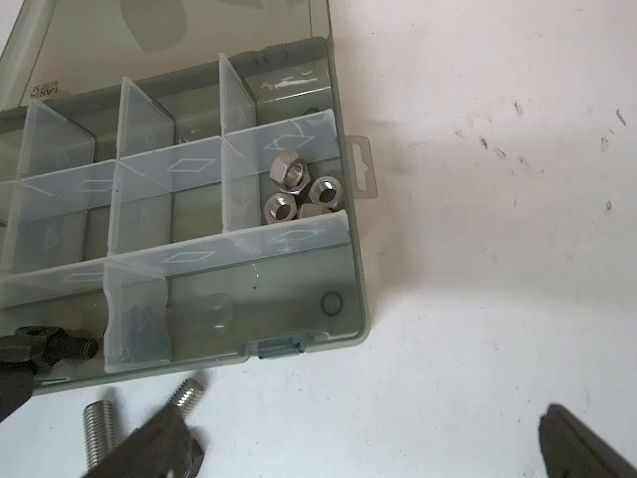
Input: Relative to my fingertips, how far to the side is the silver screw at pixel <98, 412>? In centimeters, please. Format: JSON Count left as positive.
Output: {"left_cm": 17.2}
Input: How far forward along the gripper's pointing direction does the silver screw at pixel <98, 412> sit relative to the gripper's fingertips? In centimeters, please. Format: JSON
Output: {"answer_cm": 9.5}
